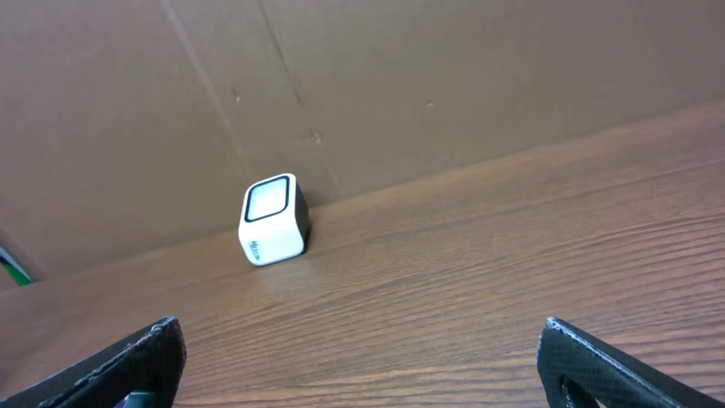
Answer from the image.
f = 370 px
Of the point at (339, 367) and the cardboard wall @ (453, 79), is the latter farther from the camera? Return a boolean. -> True
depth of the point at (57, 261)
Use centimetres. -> Around 85.6 centimetres.
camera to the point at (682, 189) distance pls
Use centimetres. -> Around 37.8 centimetres.
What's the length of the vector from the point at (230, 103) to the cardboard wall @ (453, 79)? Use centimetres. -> Around 36.4 centimetres.
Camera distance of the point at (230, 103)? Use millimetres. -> Around 615 millimetres.
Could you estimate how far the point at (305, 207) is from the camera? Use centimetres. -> Around 58.5 centimetres.
